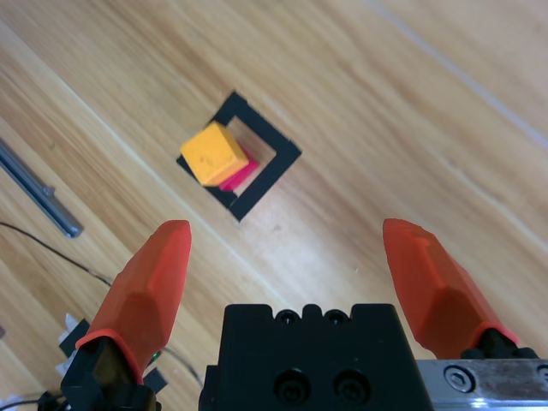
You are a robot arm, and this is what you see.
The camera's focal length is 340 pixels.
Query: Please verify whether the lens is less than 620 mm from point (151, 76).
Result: yes
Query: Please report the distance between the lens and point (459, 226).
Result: I'd say 327 mm.
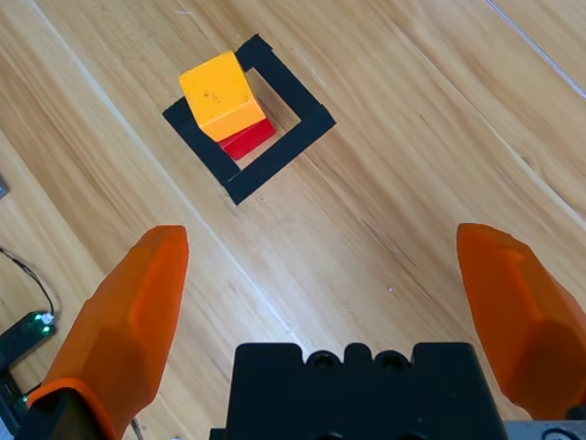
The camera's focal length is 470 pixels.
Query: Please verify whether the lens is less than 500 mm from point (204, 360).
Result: yes
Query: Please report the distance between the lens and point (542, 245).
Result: I'd say 340 mm.
